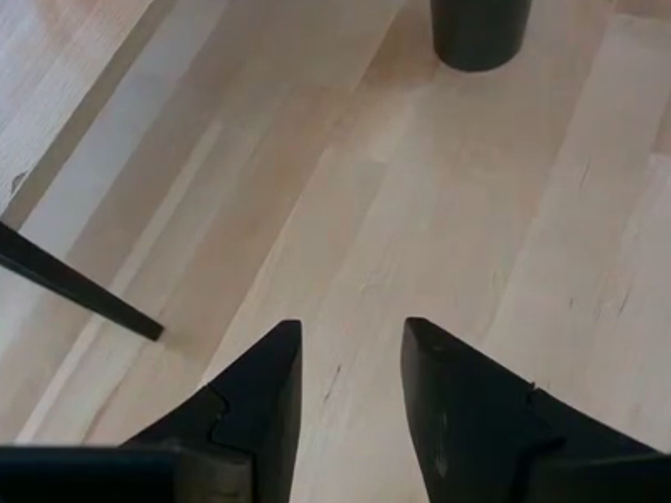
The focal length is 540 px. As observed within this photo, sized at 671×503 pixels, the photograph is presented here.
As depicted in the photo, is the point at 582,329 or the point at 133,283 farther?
the point at 133,283

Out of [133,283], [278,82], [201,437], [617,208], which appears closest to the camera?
[201,437]

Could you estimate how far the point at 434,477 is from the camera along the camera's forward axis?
0.286 ft

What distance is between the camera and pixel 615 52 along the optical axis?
36.2cm

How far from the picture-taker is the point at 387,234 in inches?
13.37

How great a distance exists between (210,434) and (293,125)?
34.6cm

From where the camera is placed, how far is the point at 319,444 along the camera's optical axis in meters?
0.296

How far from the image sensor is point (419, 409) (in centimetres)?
9.3

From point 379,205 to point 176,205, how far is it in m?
0.145

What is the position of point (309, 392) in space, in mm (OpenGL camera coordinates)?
(-15, -81, -308)

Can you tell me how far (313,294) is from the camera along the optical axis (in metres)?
0.332

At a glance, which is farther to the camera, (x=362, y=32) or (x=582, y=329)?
(x=362, y=32)

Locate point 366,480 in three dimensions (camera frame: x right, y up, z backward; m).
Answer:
(0.016, -0.121, -0.284)

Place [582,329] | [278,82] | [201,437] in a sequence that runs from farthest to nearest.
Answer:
[278,82] → [582,329] → [201,437]

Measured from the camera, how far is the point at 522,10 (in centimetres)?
33.3

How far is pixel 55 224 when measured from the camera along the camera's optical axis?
0.392 metres

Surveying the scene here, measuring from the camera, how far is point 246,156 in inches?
15.15

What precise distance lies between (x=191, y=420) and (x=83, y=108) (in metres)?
0.205

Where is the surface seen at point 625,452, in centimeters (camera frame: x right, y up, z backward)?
(3.1, -2.2, -6.0)

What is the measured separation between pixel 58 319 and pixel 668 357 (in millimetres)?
369

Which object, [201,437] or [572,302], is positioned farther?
[572,302]

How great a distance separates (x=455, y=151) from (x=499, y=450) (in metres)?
0.308

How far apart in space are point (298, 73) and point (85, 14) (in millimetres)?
184
